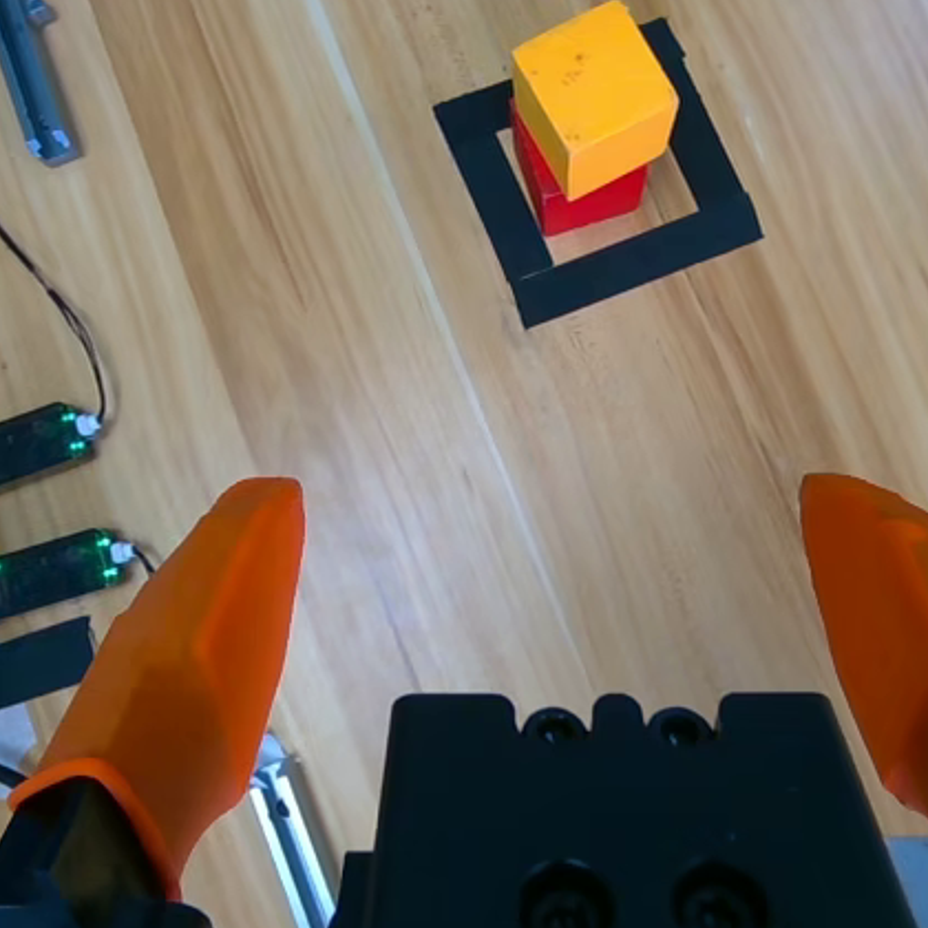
- Considering the location of the yellow cube @ column 595, row 98, what displacement along the camera's left/right, up/down and forward/back would the black tape square @ column 723, row 224 need to reach it? (Unit: cm) Count left and up and forward as positive.
= +6, +2, -8
- what's the camera-frame offset from the red cube @ column 619, row 197 to the black tape square @ column 723, row 224 (left/right, up/down, forward/back)? (Unit: cm) Positive means left and up and forward.
= -4, -1, +2
- Is the yellow cube @ column 595, row 98 slimmer than 2 cm?
= no
